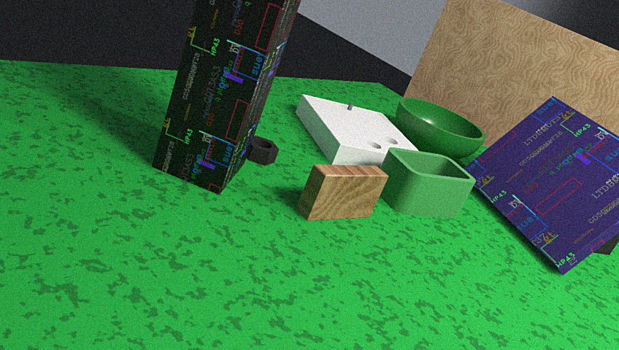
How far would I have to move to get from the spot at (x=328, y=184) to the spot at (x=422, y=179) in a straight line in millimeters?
105
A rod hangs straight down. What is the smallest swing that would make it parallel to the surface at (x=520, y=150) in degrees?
32
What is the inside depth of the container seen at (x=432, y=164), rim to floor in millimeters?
33
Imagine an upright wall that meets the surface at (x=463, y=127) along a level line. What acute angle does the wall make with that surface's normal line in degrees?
82
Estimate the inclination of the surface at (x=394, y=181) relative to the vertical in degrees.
0
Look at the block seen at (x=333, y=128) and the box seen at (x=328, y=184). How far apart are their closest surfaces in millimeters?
73
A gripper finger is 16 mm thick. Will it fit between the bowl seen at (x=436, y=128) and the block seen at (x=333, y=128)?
No.
